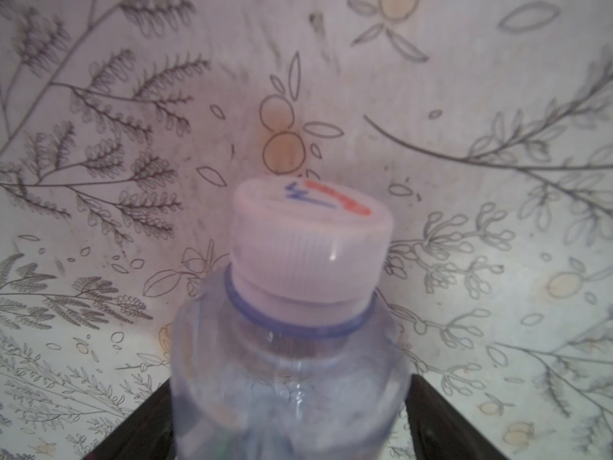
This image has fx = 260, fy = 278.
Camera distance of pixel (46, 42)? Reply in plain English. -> Roughly 7 cm from the viewpoint.
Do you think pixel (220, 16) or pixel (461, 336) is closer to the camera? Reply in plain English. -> The closer one is pixel (220, 16).
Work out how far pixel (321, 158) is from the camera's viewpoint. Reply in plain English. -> Looks like 8 cm.
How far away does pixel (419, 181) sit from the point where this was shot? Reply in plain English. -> 8 cm.
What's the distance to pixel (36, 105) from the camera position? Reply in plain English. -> The camera is 8 cm from pixel (36, 105).
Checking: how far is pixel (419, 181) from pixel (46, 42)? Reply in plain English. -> Best guess: 11 cm.
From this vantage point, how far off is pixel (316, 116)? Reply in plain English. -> The camera is 7 cm from pixel (316, 116).
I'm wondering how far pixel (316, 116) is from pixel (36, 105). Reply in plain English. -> About 9 cm.
